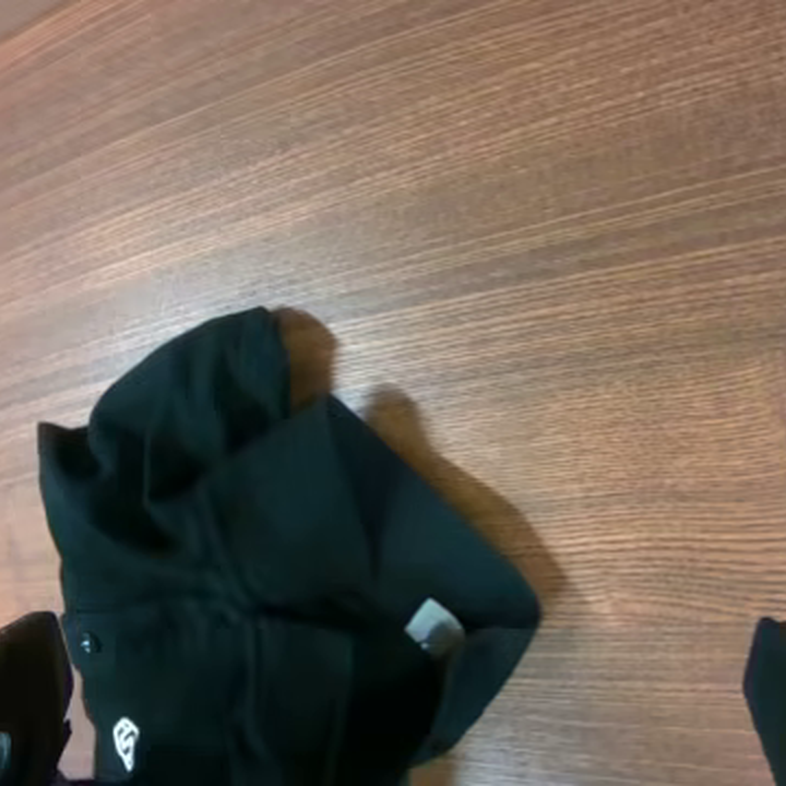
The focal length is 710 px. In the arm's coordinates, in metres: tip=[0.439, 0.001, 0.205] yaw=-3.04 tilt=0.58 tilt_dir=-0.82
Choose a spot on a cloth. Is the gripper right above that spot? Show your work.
Cloth: pixel (263, 544)
Where the gripper would land: (614, 488)
Gap right in the image ≈ -0.153 m
Gap up in the image ≈ -0.031 m
Image right, in the arm's axes = (cos(yaw), sin(yaw)) = (cos(-3.04), sin(-3.04)) = (-0.995, -0.101)
Image up, in the arm's axes = (-sin(yaw), cos(yaw)) = (0.101, -0.995)
Move = gap right × image right + gap up × image up = -0.153 × (-0.995, -0.101) + (-0.031) × (0.101, -0.995) = (0.149, 0.046) m
Goal = tip + move = (0.439, 0.001) + (0.149, 0.046) = (0.588, 0.047) m
Length of the move = √(0.149² + 0.046²) = 0.156 m
Lined up (within 0.02 m)? 0.156 ≥ 0.02, so no
